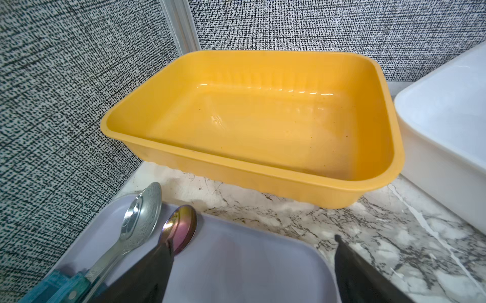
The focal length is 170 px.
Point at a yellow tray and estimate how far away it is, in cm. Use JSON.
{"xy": [281, 123], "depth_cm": 27.4}
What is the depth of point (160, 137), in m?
0.290
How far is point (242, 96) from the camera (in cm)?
33.5
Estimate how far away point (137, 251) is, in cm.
17.7
